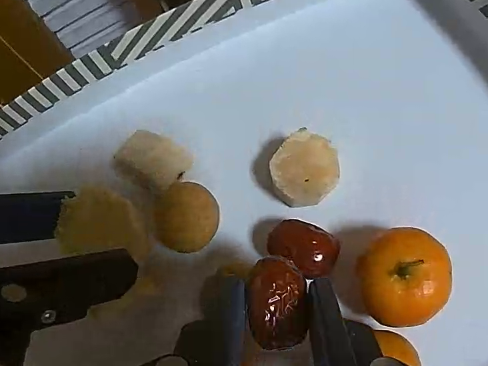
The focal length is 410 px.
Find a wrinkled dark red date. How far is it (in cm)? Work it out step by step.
Position in the image: (276, 303)
Edges: (276, 256), (277, 350)
Span in pixels = sqrt((277 - 276)^2 + (350 - 256)^2) = 94 px
Physical span ≈ 2.8 cm
Distance from the camera = focal length * physical span / span in pixels = 410 * 2.8 / 94 = 12.2 cm
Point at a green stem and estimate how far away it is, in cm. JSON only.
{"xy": [402, 270], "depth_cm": 12.2}
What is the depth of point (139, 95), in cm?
21.1
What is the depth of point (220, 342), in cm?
8.8
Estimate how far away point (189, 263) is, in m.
0.17
